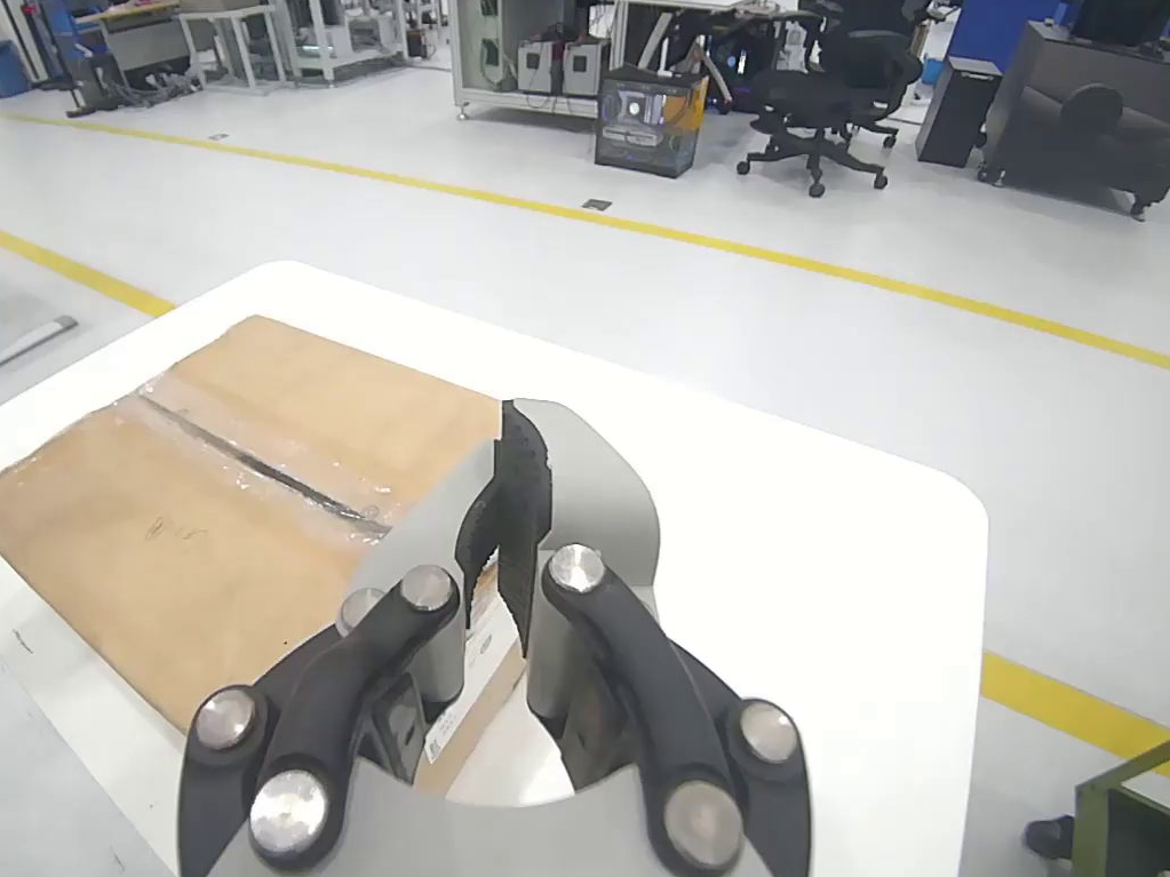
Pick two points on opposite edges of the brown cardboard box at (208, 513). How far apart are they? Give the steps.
Physical size ≈ 23.4 cm
Endpoints: (66, 620), (402, 367)
Size in the image = sqrt((402 - 66)^2 + (620 - 367)^2) = 421 px
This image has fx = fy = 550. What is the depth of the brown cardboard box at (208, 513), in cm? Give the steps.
Depth = focal length * physical size / size in the image = 550 * 23.4 / 421 = 30.6 cm
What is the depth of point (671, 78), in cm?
253.5
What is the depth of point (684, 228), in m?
2.315
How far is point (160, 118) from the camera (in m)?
3.972
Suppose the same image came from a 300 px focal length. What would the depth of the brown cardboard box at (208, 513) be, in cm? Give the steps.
Depth = focal length * physical size / size in the image = 300 * 23.4 / 421 = 16.7 cm
